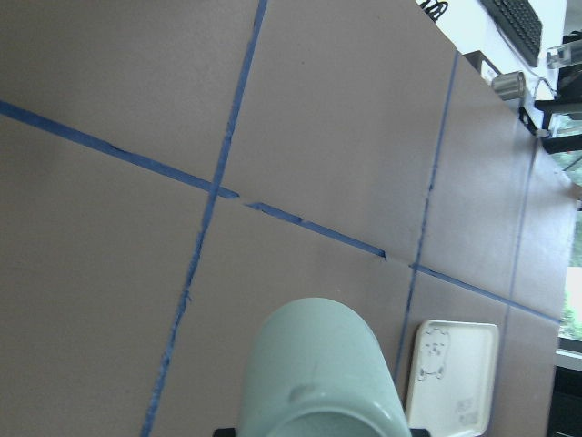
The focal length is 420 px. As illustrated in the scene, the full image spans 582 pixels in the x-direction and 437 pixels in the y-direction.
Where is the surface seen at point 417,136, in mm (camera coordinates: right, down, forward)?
(206, -138, 689)

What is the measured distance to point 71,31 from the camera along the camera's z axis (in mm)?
346

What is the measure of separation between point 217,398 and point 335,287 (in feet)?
0.671

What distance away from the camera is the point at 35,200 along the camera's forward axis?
33.1 centimetres

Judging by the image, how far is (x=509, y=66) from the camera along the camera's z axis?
114.6cm

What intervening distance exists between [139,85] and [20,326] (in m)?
0.225

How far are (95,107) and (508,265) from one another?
2.952 feet

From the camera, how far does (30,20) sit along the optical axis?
0.327 meters

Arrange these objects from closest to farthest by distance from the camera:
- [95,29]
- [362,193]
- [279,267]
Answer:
1. [95,29]
2. [279,267]
3. [362,193]

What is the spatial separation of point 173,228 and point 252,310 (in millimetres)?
134

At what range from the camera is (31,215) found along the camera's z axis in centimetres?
33.0

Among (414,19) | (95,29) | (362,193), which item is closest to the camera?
(95,29)

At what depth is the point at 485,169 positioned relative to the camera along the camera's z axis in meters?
0.853

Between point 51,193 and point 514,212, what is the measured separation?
3.063 ft

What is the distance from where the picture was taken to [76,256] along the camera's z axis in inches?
13.87

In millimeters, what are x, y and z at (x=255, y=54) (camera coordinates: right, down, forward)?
(-39, -185, 471)

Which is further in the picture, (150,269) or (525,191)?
(525,191)

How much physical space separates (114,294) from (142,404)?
0.108m

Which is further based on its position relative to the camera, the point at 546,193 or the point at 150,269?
the point at 546,193

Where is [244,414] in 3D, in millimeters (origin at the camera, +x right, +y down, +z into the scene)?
(-17, 70, 152)

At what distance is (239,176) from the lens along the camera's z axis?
45.9 centimetres

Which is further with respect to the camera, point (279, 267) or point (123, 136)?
point (279, 267)

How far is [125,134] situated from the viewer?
37.7cm
